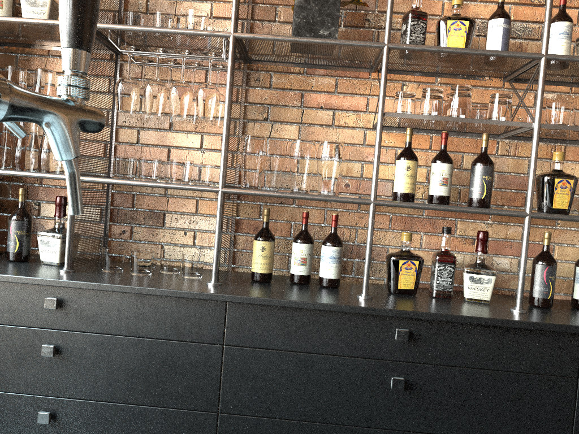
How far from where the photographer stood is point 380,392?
174 centimetres

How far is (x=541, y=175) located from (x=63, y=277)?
6.01ft

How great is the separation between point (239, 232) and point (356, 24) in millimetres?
1041

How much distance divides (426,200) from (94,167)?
4.68 ft

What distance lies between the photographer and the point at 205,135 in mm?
2216

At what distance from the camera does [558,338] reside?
5.61 feet

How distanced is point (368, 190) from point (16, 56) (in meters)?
1.68

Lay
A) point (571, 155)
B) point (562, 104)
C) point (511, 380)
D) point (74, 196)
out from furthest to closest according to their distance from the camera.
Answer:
point (571, 155), point (562, 104), point (511, 380), point (74, 196)

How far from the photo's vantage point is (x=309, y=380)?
1.75 meters

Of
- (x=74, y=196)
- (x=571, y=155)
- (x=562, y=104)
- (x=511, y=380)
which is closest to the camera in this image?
(x=74, y=196)

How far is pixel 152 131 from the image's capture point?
2.23 m

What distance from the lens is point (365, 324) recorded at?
174 centimetres

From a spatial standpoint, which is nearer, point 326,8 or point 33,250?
point 326,8

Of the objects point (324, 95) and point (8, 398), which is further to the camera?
point (324, 95)

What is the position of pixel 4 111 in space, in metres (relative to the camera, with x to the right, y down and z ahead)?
(-0.18, -0.07, 0.31)

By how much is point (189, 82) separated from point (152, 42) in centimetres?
24

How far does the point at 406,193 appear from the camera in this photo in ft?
6.44

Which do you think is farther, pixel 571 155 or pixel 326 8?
pixel 571 155

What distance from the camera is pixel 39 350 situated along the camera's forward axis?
5.86ft

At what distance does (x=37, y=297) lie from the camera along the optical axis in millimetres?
1781

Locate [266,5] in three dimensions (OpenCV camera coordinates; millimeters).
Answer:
(-101, -927, 2202)

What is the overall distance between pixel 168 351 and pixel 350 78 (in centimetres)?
136

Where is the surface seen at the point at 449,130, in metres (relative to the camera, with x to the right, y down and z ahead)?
(0.69, -0.37, 2.16)
